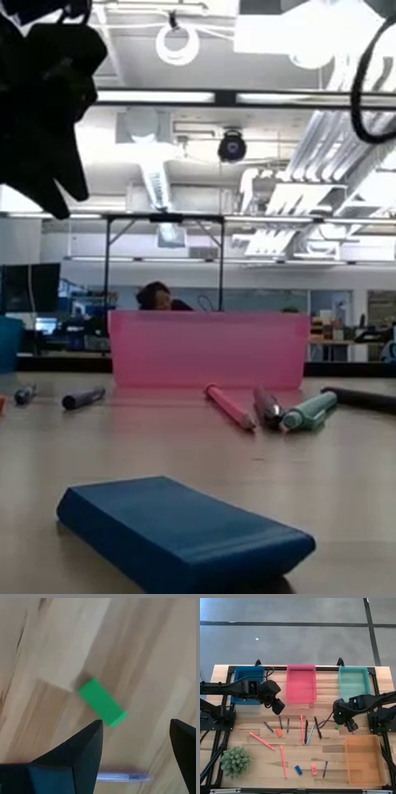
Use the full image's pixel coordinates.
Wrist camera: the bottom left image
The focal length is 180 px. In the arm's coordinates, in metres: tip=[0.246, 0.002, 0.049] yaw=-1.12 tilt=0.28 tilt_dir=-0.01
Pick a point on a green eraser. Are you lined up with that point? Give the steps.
Green eraser: pixel (102, 702)
Going straight down, the gripper lands at: (125, 708)
Error right in the image ≈ -0.021 m
Error up in the image ≈ 0.007 m
Image right, in the arm's axes = (cos(yaw), sin(yaw)) = (cos(-1.12), sin(-1.12)) = (0.436, -0.900)
Image up, in the arm's axes = (-sin(yaw), cos(yaw)) = (0.900, 0.436)
Move = error right × image right + error up × image up = -0.021 × (0.436, -0.900) + 0.007 × (0.900, 0.436) = (-0.003, 0.022) m
Target = tip + move = (0.246, 0.002) + (-0.003, 0.022) = (0.243, 0.024) m
Distance to move = √((-0.003)² + 0.022²) = 0.022 m
Lined up (within 0.02 m)? 0.022 ≥ 0.02, so no
